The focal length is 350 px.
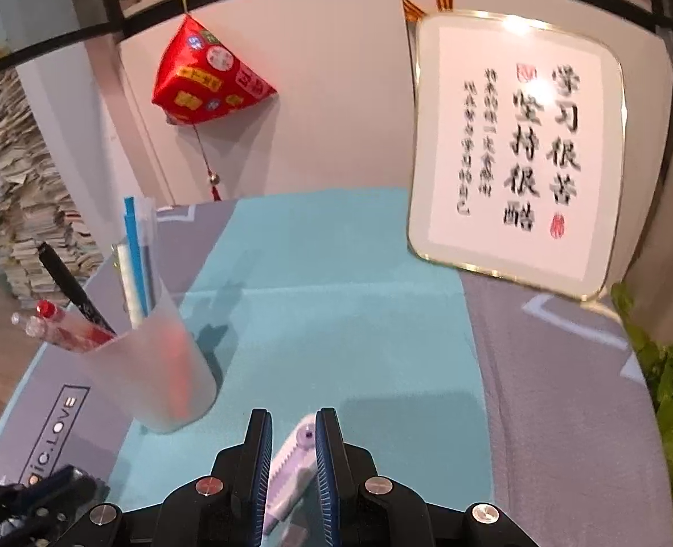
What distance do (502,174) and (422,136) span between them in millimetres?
76

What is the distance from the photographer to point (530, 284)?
0.277 m

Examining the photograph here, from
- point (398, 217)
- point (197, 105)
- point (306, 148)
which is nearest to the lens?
point (398, 217)

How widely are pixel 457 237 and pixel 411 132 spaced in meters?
0.344

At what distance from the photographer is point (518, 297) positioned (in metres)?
0.270

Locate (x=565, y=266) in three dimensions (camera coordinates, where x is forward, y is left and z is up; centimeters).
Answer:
(25.9, -19.9, 1.4)

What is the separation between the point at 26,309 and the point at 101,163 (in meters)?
1.231

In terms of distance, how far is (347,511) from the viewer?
0.217 ft

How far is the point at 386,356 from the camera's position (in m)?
0.241

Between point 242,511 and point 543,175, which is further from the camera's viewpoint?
point 543,175

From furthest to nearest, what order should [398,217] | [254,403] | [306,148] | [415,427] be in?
[306,148] > [398,217] > [254,403] > [415,427]

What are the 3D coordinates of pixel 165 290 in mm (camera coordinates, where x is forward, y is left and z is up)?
(182, 96, -8)

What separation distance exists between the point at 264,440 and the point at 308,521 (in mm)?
105

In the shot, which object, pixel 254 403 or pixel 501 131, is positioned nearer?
pixel 254 403

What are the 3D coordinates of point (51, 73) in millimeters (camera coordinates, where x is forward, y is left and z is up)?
(446, 540, 442)

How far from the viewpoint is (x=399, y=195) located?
41.9 centimetres

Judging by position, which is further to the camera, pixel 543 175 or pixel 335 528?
pixel 543 175

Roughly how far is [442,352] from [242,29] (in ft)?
1.867

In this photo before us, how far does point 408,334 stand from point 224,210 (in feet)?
1.005

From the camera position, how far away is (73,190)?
0.644m

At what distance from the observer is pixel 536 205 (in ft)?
0.856

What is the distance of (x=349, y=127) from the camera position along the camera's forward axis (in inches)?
22.76

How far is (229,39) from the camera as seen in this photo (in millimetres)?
483
